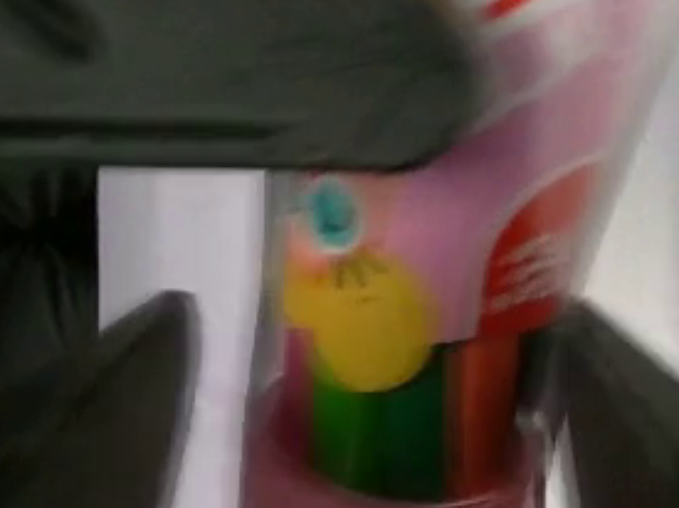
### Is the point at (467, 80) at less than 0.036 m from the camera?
no

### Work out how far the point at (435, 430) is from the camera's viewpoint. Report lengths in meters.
It's roughly 0.116 m from the lens.

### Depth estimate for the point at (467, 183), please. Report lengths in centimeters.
The point at (467, 183) sits about 9.5 cm away.

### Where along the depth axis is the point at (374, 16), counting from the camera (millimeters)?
Approximately 80 mm.

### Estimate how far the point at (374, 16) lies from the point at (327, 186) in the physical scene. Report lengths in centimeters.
The distance is about 2.4 cm.

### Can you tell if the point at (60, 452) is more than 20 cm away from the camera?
no

